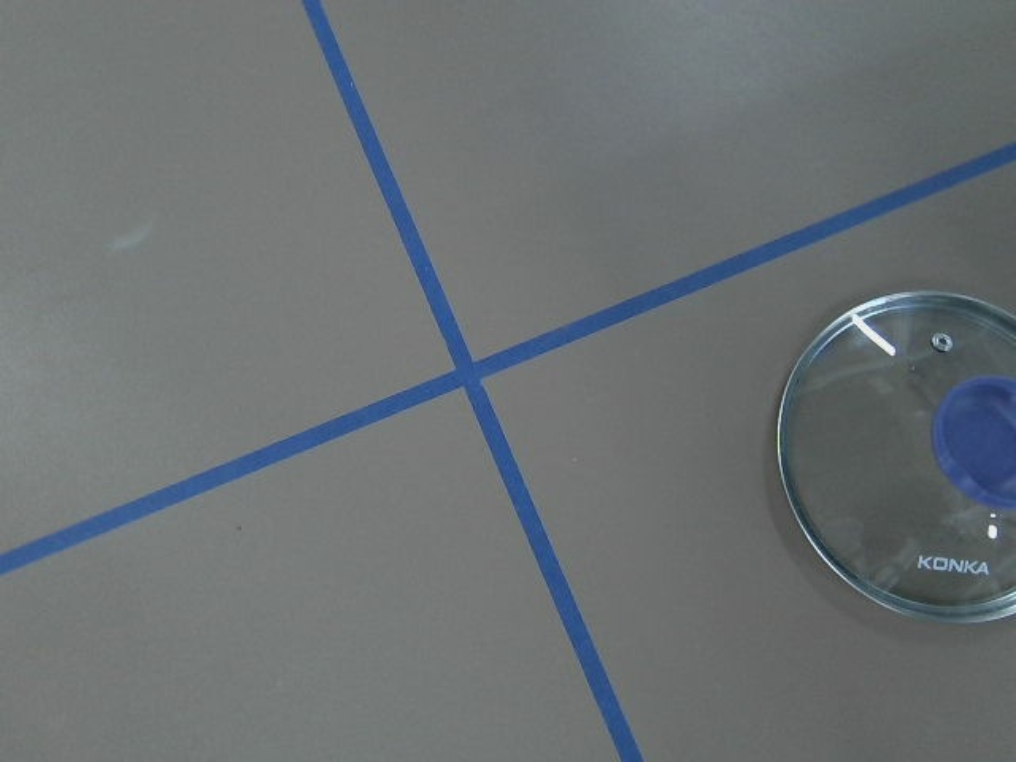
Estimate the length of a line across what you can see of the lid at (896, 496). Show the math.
Physical size ≈ 16.8 cm
Edge pixels: (896, 296), (896, 608)
Size in the image = 608 - 296 = 312 px
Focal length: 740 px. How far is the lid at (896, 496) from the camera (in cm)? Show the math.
Distance = focal length × physical size / size in the image = 740 × 16.8 / 312 = 39.8 cm
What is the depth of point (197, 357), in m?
0.40
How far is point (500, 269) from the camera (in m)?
0.41
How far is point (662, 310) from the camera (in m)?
0.41
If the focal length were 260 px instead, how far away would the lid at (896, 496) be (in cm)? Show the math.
Distance = focal length × physical size / size in the image = 260 × 16.8 / 312 = 14.0 cm
